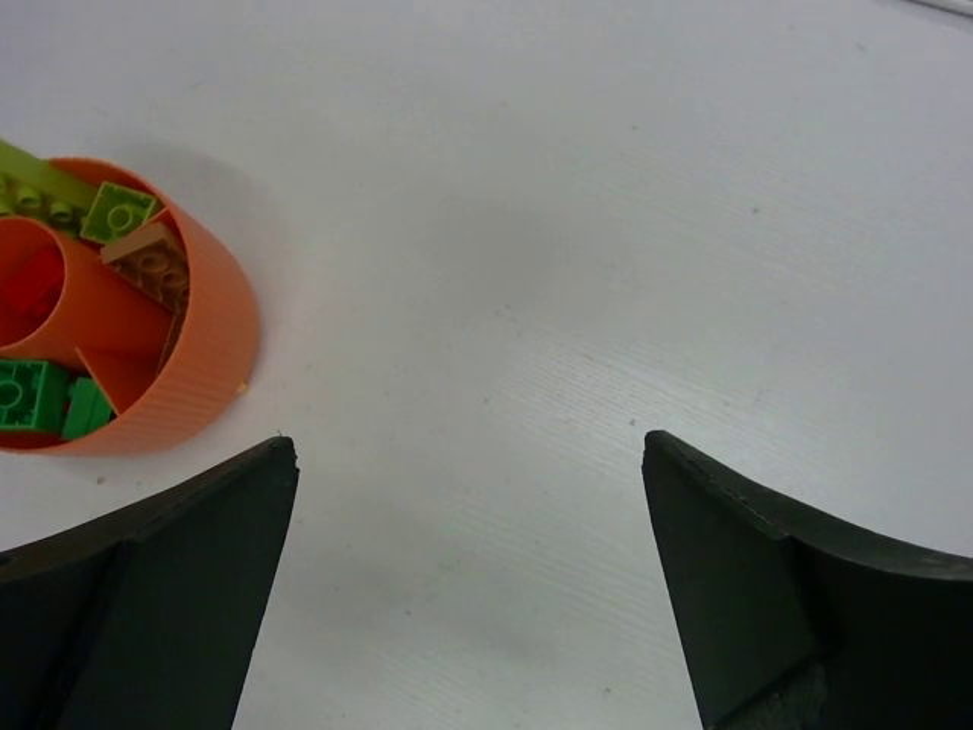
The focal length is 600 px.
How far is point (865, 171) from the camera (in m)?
0.375
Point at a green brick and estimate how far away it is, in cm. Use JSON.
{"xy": [88, 411], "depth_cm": 30.7}
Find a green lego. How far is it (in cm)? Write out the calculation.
Location: (32, 384)
Opposite edges: (34, 361), (34, 431)
Span in pixels = 431 - 361 = 70 px
Actual span ≈ 3.5 cm
Depth = focal length × actual span / span in pixels = 600 × 3.5 / 70 = 30.0 cm
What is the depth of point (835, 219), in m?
0.370
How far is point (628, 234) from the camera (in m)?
0.376
